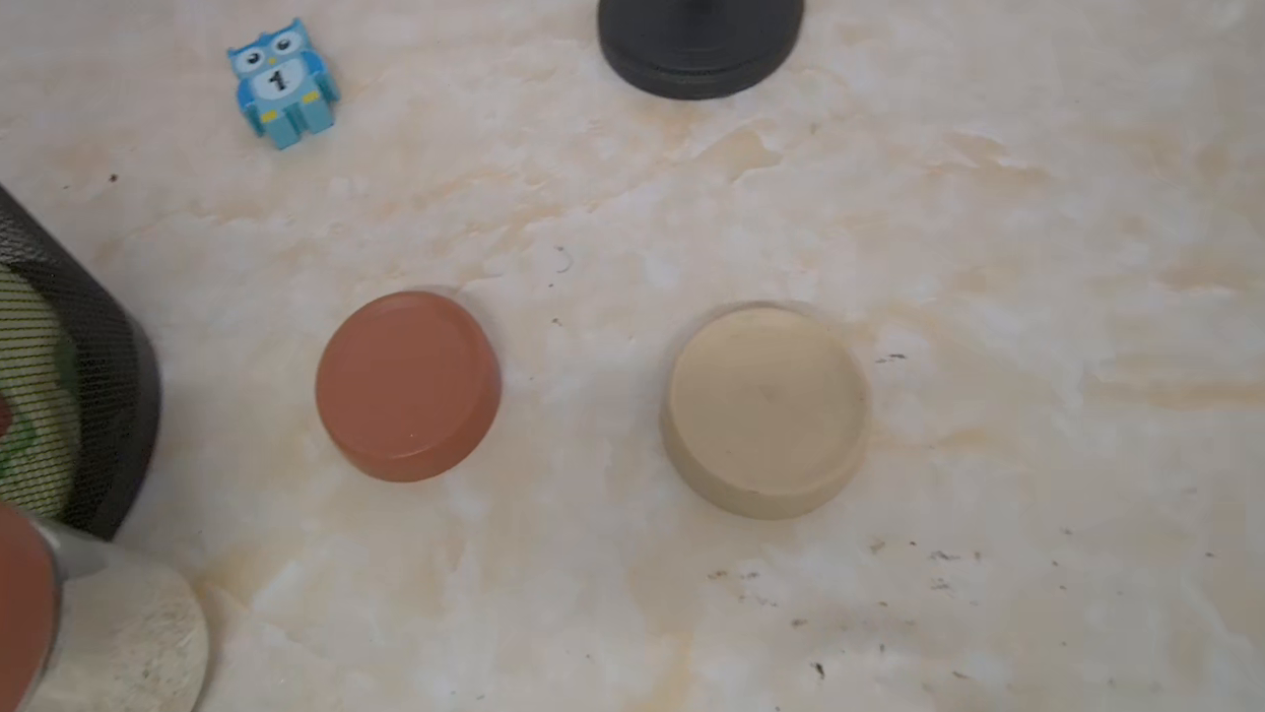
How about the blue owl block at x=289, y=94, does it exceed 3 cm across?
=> yes
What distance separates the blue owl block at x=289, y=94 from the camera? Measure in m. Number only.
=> 0.379
